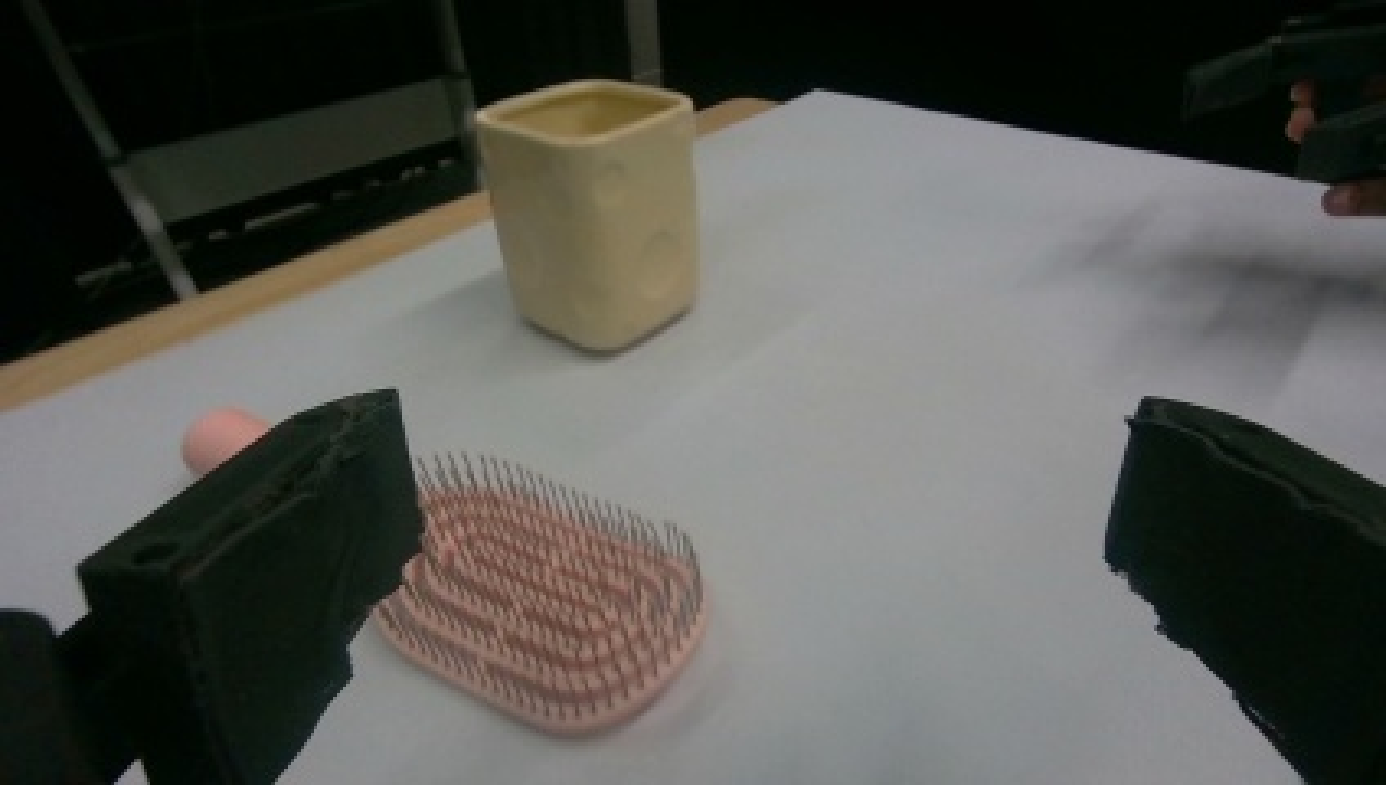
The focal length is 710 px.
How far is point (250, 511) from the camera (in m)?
0.062
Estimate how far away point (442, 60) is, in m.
1.733
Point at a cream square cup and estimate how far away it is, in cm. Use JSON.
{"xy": [583, 142], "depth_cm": 29.1}
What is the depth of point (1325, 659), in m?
0.063
